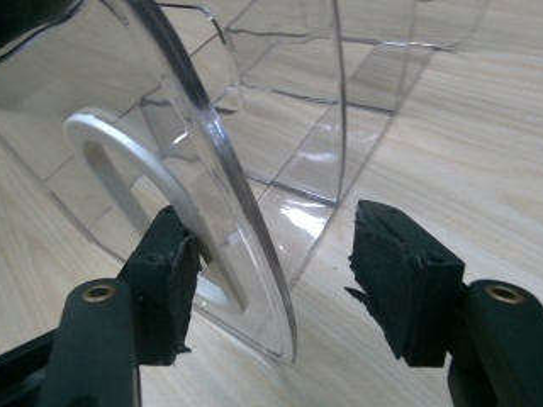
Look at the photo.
The depth at the spot at pixel (392,180) is 199 millimetres.
Between the spot at pixel (392,180) and the spot at pixel (433,346), the distance is 135 millimetres.
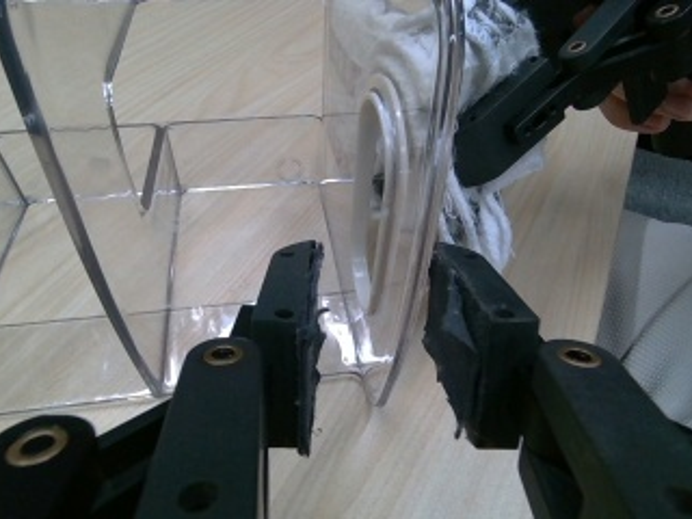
The depth at the spot at pixel (498,85) is 150 millimetres.
Between the spot at pixel (476,459) and the spot at pixel (349,422), the distance is 48 millimetres.
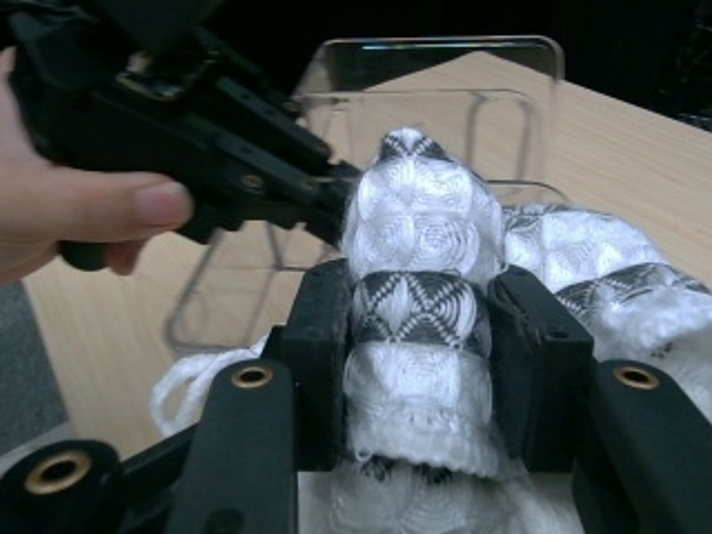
The depth at the spot at pixel (190,83) is 157 millimetres.
Between the spot at pixel (208,38) and the spot at pixel (657,36), the distance is 1740 millimetres.
